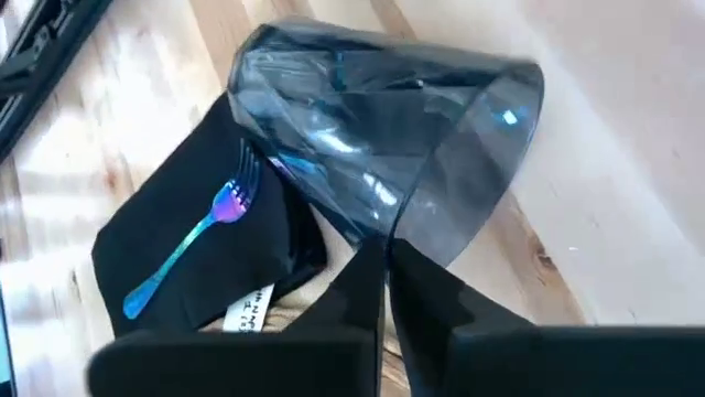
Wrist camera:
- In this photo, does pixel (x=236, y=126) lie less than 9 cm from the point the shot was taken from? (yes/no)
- no
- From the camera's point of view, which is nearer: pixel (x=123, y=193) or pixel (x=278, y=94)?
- Pixel (x=278, y=94) is closer.
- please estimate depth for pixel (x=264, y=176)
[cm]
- Estimated at 20.4 cm.
